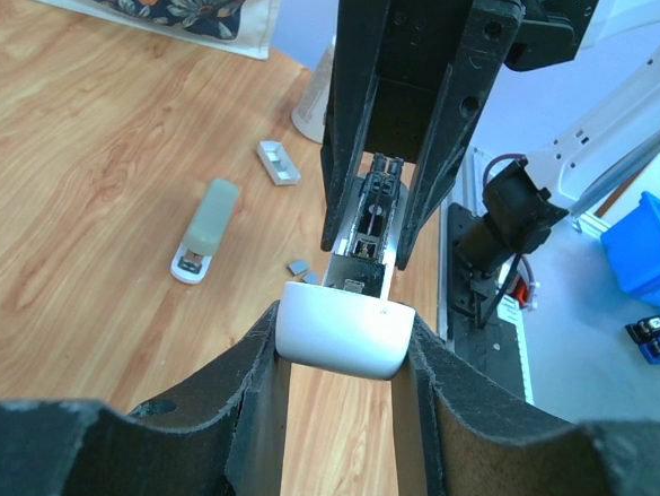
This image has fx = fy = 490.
Looking through the camera, pixel (520,212) is about 0.54 m away.
The z-distance from the camera to pixel (398,294) is 0.55 m.
The z-distance from the camera to pixel (9,368) is 0.32 m.
The nearer to the camera, of pixel (573,454) and pixel (476,309), is pixel (573,454).
Pixel (37,306) and pixel (474,356) differ in depth, and the closer of them is pixel (37,306).
